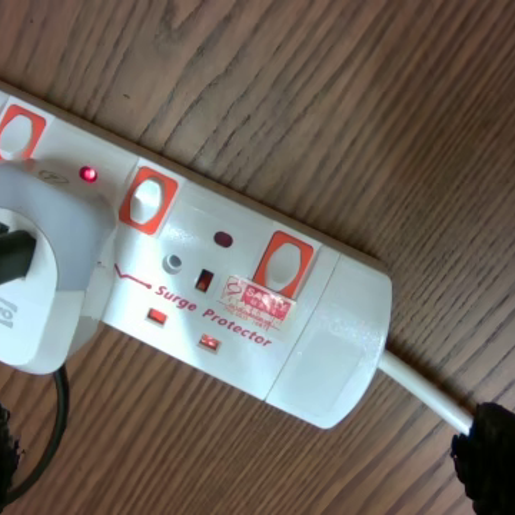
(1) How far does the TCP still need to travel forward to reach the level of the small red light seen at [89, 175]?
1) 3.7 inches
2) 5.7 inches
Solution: 1
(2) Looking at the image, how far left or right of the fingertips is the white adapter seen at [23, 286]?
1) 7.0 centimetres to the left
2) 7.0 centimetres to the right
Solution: 1
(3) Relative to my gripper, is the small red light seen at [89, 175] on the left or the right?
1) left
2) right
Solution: 1
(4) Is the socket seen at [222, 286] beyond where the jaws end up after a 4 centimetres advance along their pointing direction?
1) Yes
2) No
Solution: 1
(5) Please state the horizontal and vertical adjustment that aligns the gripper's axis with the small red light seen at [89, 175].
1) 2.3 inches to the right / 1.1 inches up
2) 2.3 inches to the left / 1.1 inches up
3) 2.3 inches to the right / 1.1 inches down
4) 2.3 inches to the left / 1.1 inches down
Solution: 2
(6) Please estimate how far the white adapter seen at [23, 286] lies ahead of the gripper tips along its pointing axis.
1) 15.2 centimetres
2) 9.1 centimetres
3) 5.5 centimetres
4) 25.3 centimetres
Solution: 3
